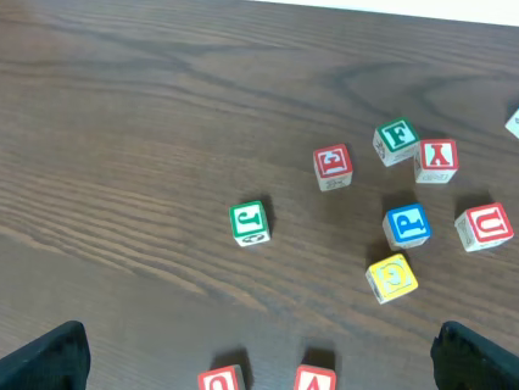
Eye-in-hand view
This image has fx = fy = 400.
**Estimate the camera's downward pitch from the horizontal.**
about 67 deg

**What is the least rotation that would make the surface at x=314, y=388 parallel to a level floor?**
about 1 deg

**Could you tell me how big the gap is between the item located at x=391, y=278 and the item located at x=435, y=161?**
about 79 millimetres

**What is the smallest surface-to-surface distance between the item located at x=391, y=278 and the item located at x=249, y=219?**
about 90 millimetres

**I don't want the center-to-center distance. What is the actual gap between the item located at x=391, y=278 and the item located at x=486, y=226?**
about 58 millimetres

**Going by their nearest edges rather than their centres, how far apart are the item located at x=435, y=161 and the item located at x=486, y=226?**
about 35 millimetres

